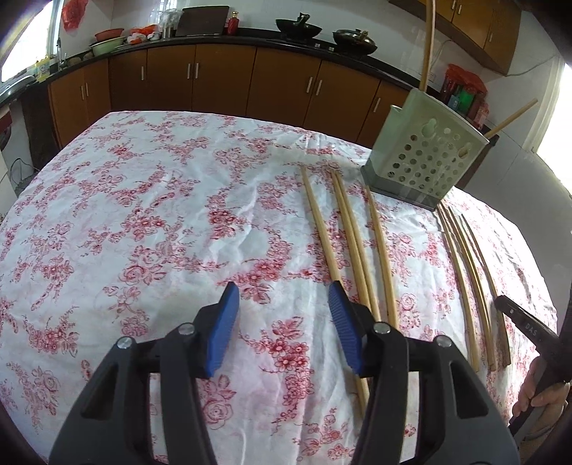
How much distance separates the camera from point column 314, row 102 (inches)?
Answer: The depth is 46.0 inches.
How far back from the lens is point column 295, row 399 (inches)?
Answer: Its depth is about 4.1 inches.
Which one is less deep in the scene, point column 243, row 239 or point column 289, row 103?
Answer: Should be point column 243, row 239.
